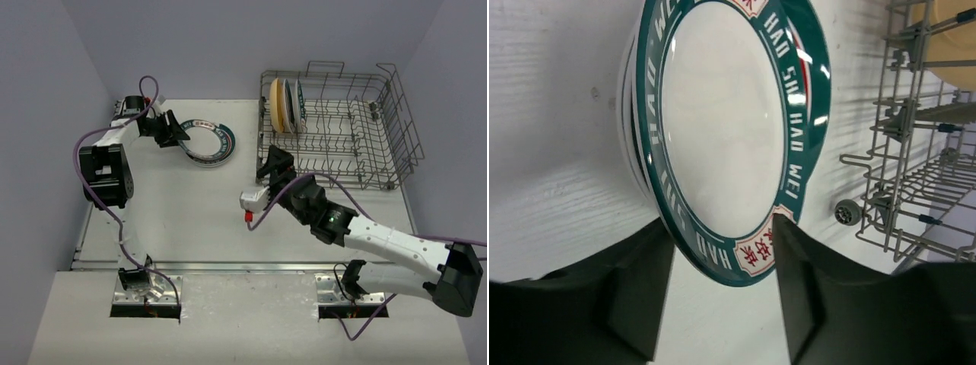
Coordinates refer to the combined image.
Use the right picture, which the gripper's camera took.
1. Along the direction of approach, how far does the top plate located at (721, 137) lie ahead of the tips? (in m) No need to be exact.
0.09 m
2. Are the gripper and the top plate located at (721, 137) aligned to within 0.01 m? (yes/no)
no
